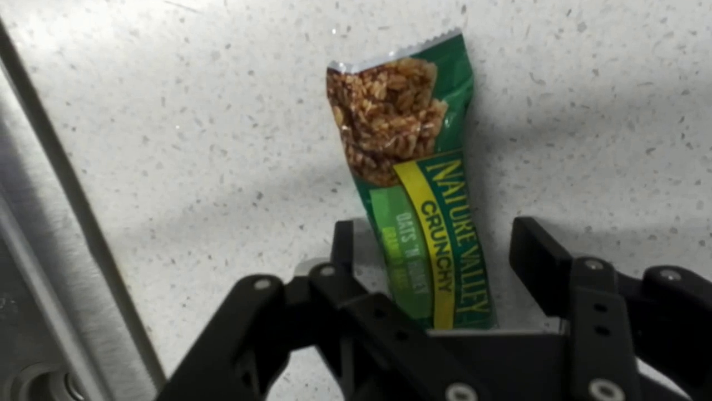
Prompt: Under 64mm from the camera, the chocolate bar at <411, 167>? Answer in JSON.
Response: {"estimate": false}

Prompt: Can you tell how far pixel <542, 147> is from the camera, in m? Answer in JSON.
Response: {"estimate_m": 0.155}

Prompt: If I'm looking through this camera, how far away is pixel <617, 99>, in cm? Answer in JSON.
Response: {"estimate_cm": 14.8}

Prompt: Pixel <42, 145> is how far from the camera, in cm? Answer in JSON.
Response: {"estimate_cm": 16.5}

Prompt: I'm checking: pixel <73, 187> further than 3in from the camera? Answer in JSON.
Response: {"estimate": true}

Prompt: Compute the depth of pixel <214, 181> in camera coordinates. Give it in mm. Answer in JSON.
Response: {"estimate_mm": 167}

